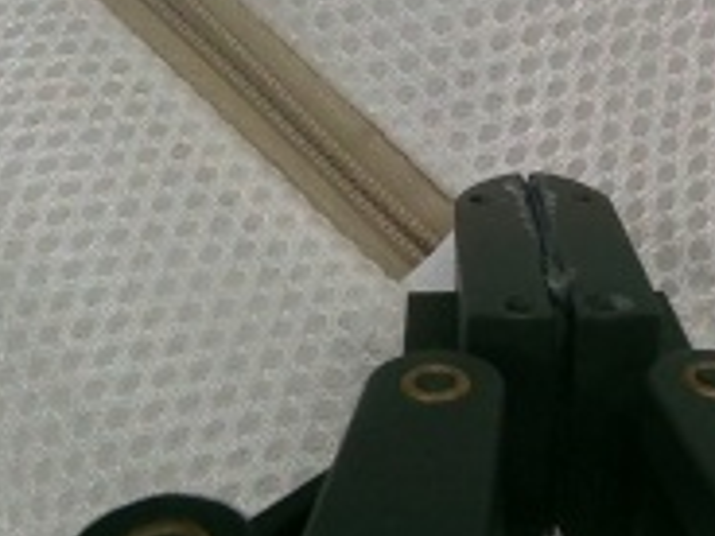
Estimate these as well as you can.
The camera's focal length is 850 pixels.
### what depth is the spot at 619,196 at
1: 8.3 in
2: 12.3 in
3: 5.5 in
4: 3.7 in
4

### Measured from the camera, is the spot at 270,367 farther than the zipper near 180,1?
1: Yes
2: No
2

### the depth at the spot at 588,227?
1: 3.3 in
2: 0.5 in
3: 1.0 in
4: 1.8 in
1

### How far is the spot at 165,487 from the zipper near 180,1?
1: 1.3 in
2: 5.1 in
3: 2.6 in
3

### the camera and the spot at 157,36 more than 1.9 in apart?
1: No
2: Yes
2

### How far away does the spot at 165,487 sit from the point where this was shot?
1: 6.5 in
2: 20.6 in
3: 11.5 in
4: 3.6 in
4

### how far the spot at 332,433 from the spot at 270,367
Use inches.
0.4 in.

